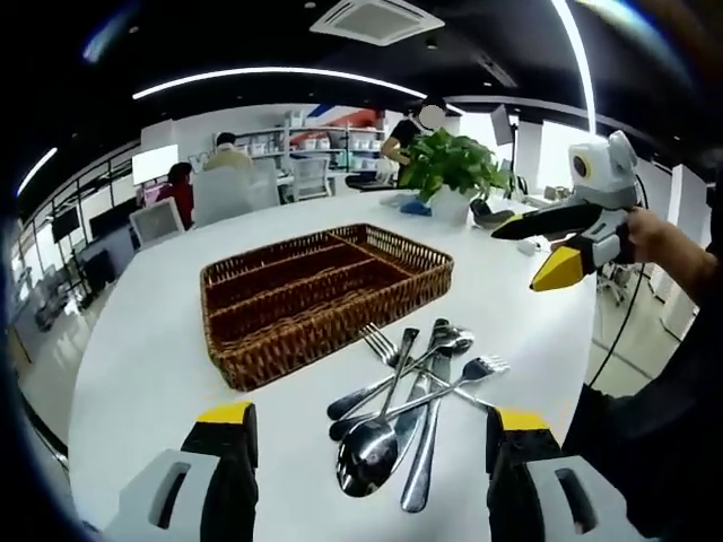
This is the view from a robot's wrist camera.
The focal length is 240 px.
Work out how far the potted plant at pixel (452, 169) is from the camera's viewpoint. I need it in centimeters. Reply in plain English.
The potted plant at pixel (452, 169) has a depth from the camera of 63.0 cm.
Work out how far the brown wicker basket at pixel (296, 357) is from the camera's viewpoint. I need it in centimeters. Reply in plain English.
The brown wicker basket at pixel (296, 357) has a depth from the camera of 22.6 cm.
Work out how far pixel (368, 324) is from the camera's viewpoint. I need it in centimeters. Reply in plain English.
Pixel (368, 324) has a depth from the camera of 27.8 cm.
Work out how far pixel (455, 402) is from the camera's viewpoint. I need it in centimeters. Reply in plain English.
Pixel (455, 402) has a depth from the camera of 20.1 cm.
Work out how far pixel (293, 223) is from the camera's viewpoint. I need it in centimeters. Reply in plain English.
Pixel (293, 223) has a depth from the camera of 71.5 cm.
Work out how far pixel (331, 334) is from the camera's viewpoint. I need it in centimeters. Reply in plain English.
Pixel (331, 334) has a depth from the camera of 24.6 cm.
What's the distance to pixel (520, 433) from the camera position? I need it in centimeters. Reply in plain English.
Pixel (520, 433) lies at roughly 6.8 cm from the camera.
